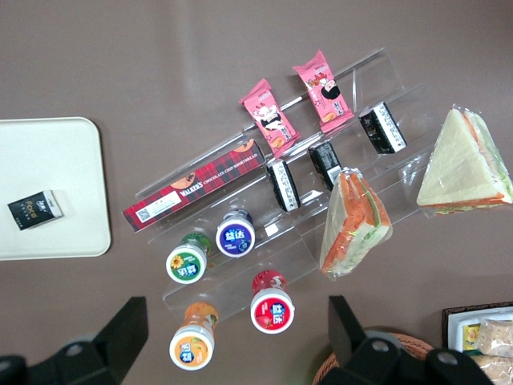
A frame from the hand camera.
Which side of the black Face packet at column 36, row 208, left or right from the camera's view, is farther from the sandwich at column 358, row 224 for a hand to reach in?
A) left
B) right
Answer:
A
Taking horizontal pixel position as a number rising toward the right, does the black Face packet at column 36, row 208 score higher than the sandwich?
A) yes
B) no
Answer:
B
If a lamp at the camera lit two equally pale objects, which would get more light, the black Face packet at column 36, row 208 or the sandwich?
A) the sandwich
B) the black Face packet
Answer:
A
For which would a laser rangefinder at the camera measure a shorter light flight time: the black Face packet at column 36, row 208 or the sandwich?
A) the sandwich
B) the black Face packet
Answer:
A
